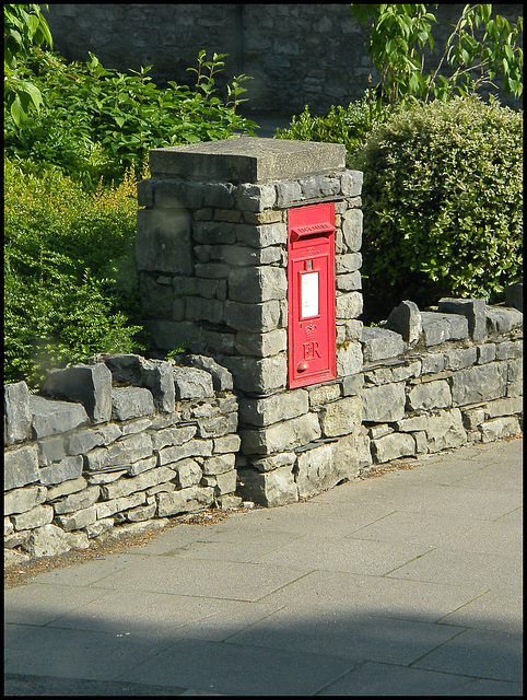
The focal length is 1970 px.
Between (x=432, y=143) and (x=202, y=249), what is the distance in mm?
4094

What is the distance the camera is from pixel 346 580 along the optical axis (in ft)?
35.2

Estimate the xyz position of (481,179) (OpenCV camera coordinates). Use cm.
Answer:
(184, -144, 1661)

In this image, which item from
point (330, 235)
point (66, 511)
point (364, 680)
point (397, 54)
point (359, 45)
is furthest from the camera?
point (359, 45)

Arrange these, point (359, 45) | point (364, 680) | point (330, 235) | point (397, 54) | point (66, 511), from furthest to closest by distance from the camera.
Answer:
point (359, 45) > point (397, 54) > point (330, 235) > point (66, 511) > point (364, 680)

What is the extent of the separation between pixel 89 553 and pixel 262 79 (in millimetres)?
22272

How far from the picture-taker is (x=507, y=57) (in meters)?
20.0

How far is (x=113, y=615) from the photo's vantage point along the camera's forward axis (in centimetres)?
977

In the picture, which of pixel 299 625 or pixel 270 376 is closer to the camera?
pixel 299 625

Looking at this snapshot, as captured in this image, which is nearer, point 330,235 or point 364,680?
point 364,680

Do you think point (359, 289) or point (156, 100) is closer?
point (359, 289)

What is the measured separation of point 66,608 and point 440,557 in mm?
2467

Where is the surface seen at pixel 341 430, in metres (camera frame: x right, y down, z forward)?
(0.56, 0.58, 14.15)

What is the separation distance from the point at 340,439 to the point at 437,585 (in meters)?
3.81

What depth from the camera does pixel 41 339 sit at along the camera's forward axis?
1290cm

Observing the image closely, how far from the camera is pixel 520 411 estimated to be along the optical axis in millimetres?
17375

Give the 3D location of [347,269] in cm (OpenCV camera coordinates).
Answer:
(59, -57, 1388)

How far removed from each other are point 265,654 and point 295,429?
15.9ft

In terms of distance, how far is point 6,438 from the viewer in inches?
417

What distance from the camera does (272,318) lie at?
12859 mm

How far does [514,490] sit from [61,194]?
175 inches

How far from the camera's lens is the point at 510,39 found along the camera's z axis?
19.6 m

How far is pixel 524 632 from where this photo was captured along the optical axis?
918 centimetres
